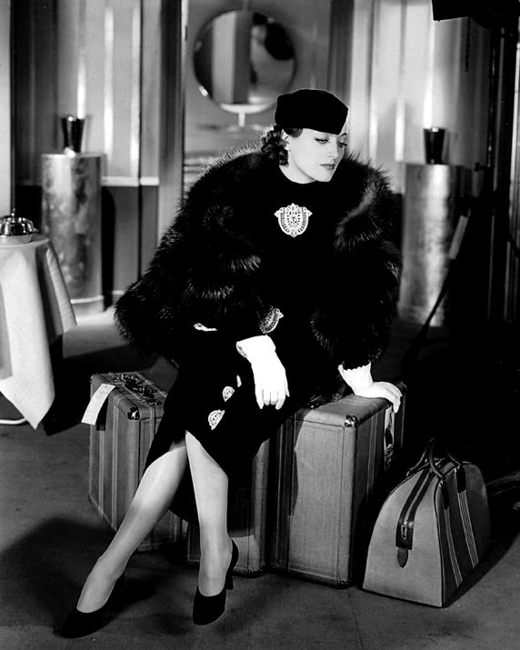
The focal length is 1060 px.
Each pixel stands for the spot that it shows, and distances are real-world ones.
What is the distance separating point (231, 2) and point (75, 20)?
3.95 ft

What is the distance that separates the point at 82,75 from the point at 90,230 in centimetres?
98

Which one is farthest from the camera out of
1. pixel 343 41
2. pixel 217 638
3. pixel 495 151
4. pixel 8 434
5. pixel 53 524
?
pixel 343 41

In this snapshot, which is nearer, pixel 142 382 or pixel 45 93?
pixel 142 382

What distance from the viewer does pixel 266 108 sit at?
293 inches

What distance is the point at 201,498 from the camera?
2.53 meters

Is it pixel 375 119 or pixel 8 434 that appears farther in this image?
pixel 375 119

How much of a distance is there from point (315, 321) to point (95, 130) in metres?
4.22

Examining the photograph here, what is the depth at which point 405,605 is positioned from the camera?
2.69 meters

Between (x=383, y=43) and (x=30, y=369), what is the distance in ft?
12.7

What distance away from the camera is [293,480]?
2.79 m

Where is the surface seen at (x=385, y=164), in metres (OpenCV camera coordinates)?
(0.82, -1.05, 6.88)

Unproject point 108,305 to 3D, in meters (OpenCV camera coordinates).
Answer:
(-0.98, -0.12, 6.85)

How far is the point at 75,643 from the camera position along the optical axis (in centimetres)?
243

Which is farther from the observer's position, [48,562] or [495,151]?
[495,151]

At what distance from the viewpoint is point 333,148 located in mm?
2645

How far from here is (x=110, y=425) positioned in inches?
121

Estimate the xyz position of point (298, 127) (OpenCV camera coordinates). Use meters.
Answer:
(0.10, -0.50, 2.65)

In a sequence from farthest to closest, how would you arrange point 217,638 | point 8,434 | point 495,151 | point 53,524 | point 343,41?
point 343,41 → point 495,151 → point 8,434 → point 53,524 → point 217,638

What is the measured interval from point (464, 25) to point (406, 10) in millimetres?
427

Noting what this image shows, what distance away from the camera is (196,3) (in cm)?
705

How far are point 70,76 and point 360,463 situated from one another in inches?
172

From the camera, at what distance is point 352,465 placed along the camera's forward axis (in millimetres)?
2717
